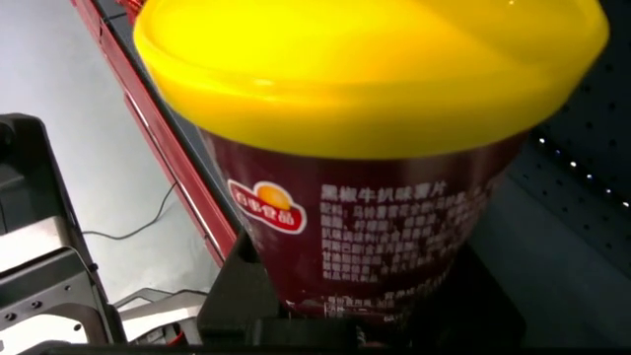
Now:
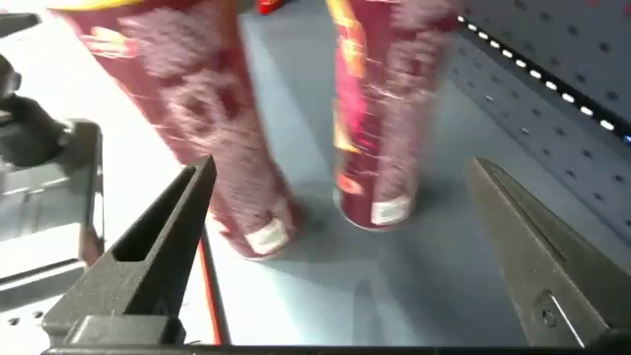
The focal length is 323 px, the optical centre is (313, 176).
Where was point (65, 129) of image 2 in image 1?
[6, 127]
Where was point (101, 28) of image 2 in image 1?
moved
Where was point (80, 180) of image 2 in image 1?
[41, 177]
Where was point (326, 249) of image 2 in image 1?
hidden
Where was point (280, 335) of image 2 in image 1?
hidden
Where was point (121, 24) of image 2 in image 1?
moved
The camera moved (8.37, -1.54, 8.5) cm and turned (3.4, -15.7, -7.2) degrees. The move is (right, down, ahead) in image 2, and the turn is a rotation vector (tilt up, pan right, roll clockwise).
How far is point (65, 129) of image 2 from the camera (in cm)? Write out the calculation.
Match in image 1: (6, 127)
Lens distortion: small
Without the rotation = (6, 127) rotated by (-3.4, 15.7, 7.2) degrees = (149, 127)
Shift in x = 149 − 65 = 84 px
Pixels from centre = 149 − 313 = -164 px
Depth = (focal length × move right − pixels from centre × move ahead) / shift = (323 × 8.37 − (-164) × 8.5) / 84 = (2703.51 − (-1394)) / 84 = 4097.51 / 84 = 48.8 cm
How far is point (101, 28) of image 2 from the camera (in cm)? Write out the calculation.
Match in image 1: it moved, so can't triangulate
Depth ≈ 10.9 cm
